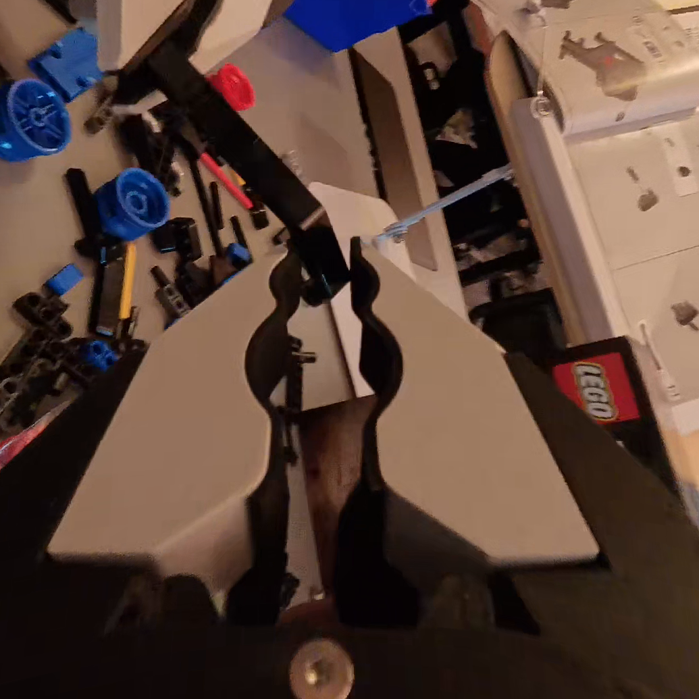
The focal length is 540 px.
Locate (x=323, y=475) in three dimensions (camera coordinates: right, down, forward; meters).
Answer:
(-0.017, 0.071, 0.328)

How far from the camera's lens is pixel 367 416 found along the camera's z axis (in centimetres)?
31.4

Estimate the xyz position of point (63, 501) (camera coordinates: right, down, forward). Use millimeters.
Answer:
(-36, 19, 70)

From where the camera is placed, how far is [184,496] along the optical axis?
0.071 m

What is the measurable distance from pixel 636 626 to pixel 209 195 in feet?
1.018

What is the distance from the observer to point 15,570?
62mm

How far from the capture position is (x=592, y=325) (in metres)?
0.350

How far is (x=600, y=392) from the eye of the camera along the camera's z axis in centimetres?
25.2

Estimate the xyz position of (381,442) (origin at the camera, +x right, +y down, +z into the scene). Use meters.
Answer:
(0.004, 0.013, 0.079)

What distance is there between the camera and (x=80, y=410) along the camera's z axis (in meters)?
0.081

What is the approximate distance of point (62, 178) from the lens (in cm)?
23.8

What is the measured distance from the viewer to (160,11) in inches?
4.36

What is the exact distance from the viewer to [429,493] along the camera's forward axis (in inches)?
2.87
